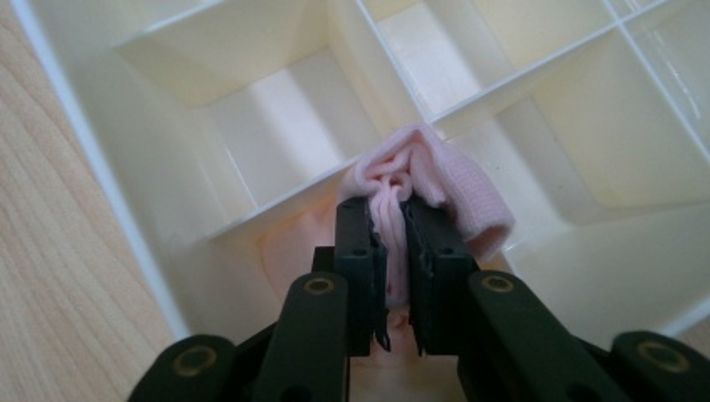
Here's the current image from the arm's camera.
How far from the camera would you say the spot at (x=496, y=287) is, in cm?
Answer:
6.7 centimeters.
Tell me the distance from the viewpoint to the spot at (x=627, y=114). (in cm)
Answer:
11.6 centimeters.
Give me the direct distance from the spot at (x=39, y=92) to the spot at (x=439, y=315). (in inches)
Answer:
6.8 inches.
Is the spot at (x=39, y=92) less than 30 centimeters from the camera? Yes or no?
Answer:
Yes.
